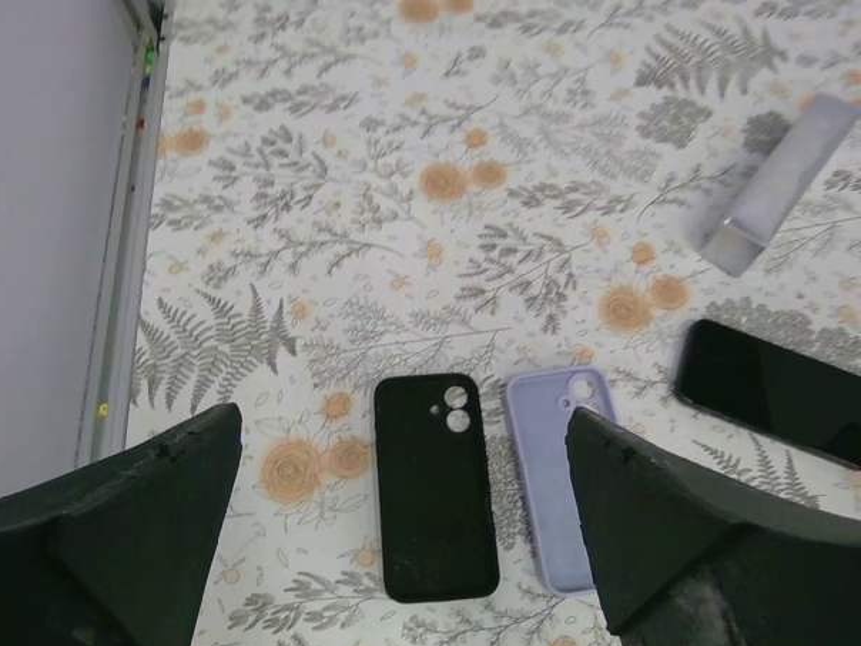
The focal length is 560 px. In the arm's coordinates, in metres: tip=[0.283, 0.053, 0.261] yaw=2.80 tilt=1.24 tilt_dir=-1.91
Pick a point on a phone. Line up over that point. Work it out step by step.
Phone: pixel (438, 541)
Where the gripper would land: (401, 509)
Gap right in the image ≈ 0.025 m
Gap up in the image ≈ -0.021 m
Image right, in the arm's axes = (cos(yaw), sin(yaw)) = (cos(2.80), sin(2.80)) = (-0.942, 0.335)
Image up, in the arm's axes = (-sin(yaw), cos(yaw)) = (-0.335, -0.942)
Move = gap right × image right + gap up × image up = 0.025 × (-0.942, 0.335) + (-0.021) × (-0.335, -0.942) = (-0.017, 0.028) m
New position = tip + move = (0.283, 0.053) + (-0.017, 0.028) = (0.266, 0.081) m
Length of the move = √((-0.017)² + 0.028²) = 0.033 m
Lined up to begin with (within 0.02 m)? 0.033 ≥ 0.02, so no
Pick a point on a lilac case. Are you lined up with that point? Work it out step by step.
Lilac case: pixel (542, 400)
Where the gripper would land: (401, 509)
Gap right in the image ≈ 0.103 m
Gap up in the image ≈ 0.078 m
Image right, in the arm's axes = (cos(yaw), sin(yaw)) = (cos(2.80), sin(2.80)) = (-0.942, 0.335)
Image up, in the arm's axes = (-sin(yaw), cos(yaw)) = (-0.335, -0.942)
Move = gap right × image right + gap up × image up = 0.103 × (-0.942, 0.335) + 0.078 × (-0.335, -0.942) = (-0.123, -0.039) m
New position = tip + move = (0.283, 0.053) + (-0.123, -0.039) = (0.160, 0.014) m
Length of the move = √((-0.123)² + (-0.039)²) = 0.129 m
Lined up (within 0.02 m)? 0.129 ≥ 0.02, so no
